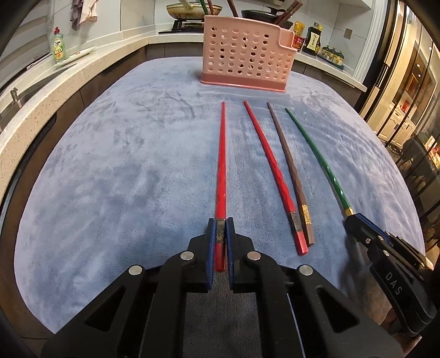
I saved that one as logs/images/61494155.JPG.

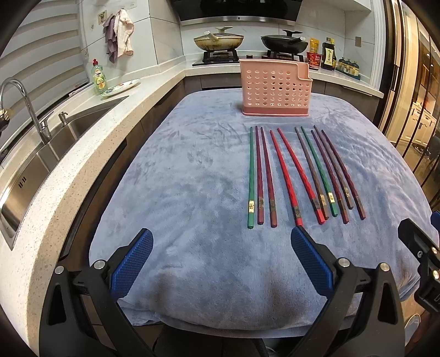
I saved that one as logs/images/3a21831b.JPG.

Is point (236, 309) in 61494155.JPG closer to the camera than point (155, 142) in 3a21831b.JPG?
Yes.

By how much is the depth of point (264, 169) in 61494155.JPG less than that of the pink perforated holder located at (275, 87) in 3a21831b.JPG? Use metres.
0.172 m.

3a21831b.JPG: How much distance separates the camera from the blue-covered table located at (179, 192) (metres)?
About 0.246 m.

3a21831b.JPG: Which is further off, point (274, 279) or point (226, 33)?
Point (226, 33).

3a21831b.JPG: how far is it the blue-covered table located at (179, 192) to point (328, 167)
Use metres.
About 0.252 m.

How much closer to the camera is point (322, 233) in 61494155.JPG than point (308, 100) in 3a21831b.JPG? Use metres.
0.231 m.

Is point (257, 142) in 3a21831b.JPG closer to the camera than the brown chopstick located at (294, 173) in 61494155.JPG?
No.

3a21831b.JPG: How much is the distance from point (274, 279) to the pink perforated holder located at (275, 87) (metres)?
About 0.382 m.

